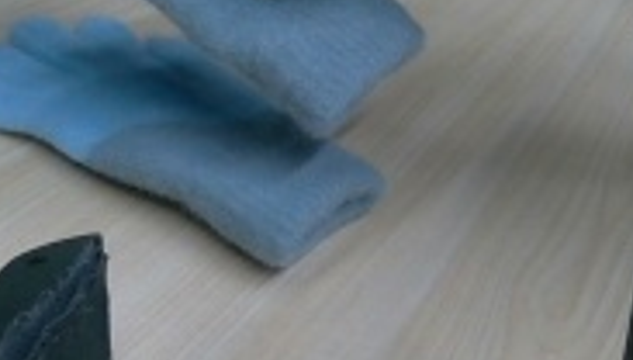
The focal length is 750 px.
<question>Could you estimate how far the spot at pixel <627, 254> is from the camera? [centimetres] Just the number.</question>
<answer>25.0</answer>
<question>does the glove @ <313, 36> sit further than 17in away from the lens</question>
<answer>no</answer>
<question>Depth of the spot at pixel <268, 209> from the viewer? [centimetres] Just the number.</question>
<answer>20.0</answer>
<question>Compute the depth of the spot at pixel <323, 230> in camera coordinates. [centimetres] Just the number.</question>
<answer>21.5</answer>
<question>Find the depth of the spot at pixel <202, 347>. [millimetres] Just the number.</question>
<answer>181</answer>
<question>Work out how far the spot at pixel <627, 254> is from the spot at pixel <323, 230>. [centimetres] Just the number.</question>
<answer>10.8</answer>
